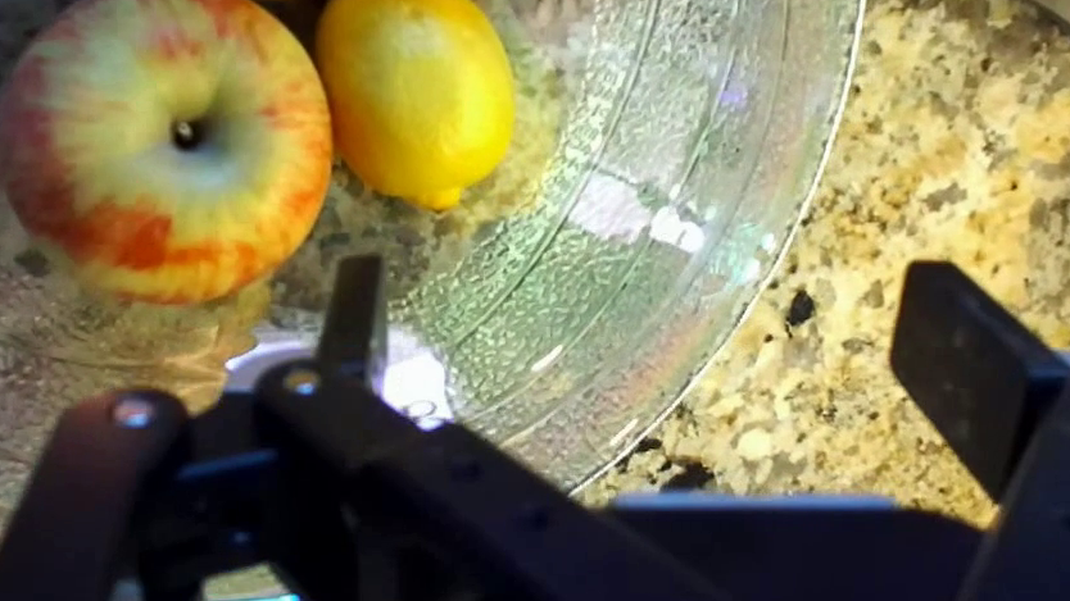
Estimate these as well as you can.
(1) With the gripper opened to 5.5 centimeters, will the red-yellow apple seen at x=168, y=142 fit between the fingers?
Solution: no
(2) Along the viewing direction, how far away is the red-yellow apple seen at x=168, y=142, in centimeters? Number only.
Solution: 23
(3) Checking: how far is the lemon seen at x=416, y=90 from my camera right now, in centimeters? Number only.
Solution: 25
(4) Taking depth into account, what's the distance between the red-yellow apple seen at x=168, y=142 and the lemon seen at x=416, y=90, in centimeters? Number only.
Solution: 7
